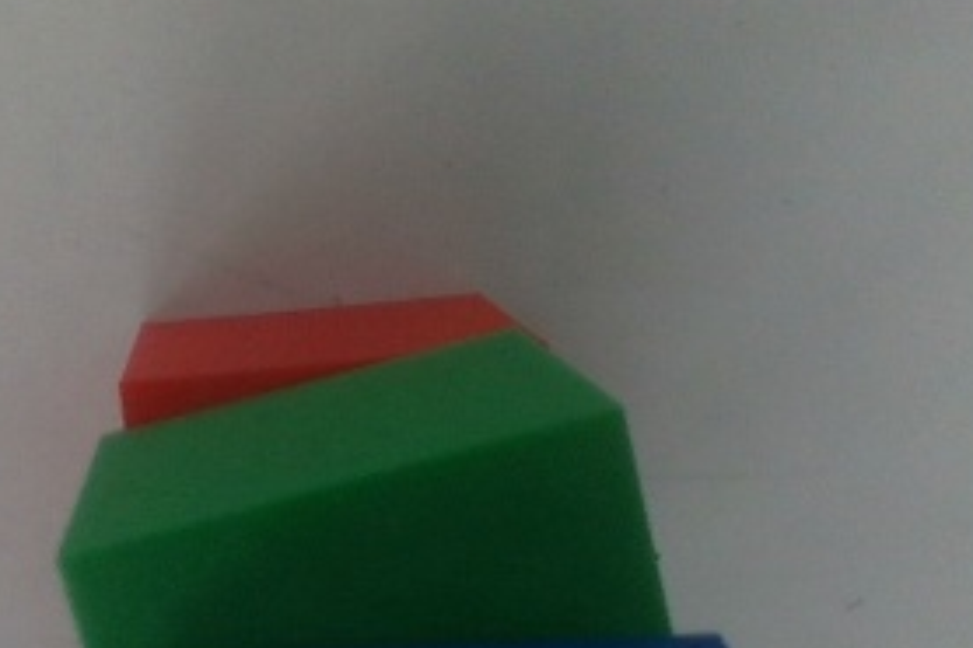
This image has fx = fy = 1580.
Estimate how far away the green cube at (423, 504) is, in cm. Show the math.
Physical span: about 4.8 cm
Opposite edges: (62, 551), (634, 478)
Span in pixels = sqrt((634 - 62)^2 + (551 - 478)^2) = 577 px
Distance from the camera = focal length * physical span / span in pixels = 1580 * 4.8 / 577 = 13.1 cm
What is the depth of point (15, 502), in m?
0.22
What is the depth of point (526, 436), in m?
0.13
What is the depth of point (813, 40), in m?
0.22
